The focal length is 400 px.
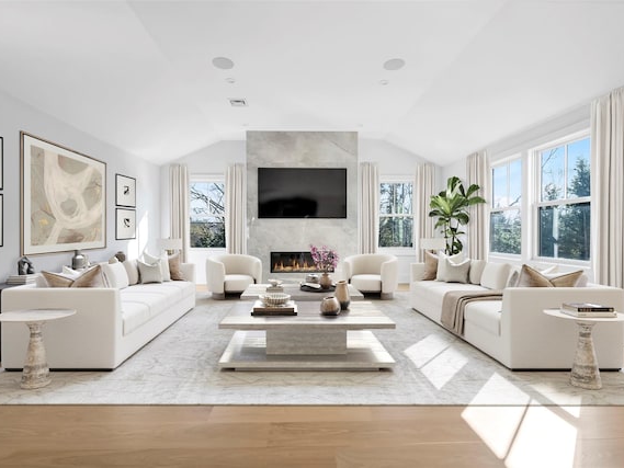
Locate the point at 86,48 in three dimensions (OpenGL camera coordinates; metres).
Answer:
(-2.14, 1.75, -3.77)

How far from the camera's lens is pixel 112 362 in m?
3.19

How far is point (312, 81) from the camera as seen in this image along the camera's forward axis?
209 inches

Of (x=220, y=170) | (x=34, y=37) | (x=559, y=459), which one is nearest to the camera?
(x=559, y=459)

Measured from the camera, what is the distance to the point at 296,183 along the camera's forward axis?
7.65 m

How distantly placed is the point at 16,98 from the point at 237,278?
12.2 feet

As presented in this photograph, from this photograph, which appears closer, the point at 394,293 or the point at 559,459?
the point at 559,459

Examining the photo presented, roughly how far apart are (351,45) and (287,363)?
331 centimetres

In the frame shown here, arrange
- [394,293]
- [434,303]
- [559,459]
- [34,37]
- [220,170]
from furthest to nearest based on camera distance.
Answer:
1. [220,170]
2. [394,293]
3. [434,303]
4. [34,37]
5. [559,459]

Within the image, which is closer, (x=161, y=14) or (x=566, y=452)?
(x=566, y=452)

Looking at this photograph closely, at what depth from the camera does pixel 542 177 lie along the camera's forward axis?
5.73 m

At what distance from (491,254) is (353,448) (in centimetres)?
558

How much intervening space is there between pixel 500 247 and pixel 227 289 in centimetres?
452

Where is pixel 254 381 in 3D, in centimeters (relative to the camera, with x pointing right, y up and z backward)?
(-42, -110, -299)

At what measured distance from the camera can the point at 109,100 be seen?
4.90 m

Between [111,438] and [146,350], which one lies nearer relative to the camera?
[111,438]

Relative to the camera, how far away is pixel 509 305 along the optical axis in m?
3.29

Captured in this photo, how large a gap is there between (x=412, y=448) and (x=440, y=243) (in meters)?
5.46

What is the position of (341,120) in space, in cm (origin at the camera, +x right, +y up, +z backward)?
(51, 197, -700)

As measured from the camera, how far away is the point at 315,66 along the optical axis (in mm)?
4866

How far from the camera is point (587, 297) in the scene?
3305mm

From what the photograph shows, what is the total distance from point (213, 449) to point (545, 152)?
563cm

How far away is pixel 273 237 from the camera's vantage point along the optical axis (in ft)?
25.0
